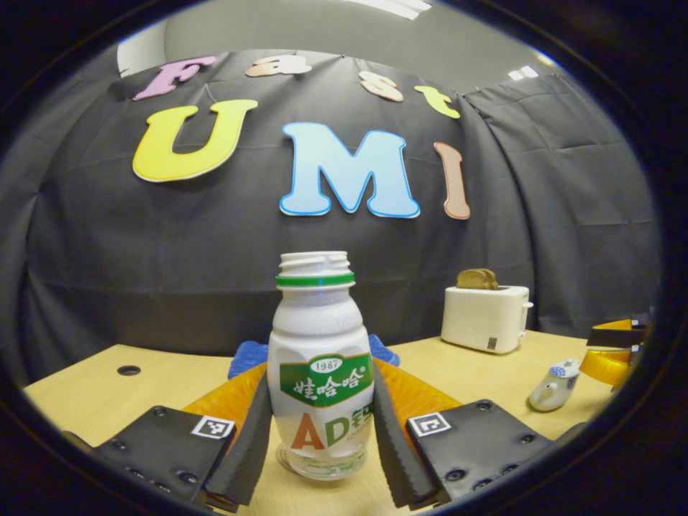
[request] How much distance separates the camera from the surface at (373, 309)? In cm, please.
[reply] 57.5 cm
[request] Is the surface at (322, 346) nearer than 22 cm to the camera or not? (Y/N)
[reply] Y
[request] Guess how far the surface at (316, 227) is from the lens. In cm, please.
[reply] 53.3 cm
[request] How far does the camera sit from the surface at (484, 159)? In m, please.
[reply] 0.774 m
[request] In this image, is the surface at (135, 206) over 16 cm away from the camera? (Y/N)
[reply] Y
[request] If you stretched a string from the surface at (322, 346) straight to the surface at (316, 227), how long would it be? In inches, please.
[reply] 18.2 in
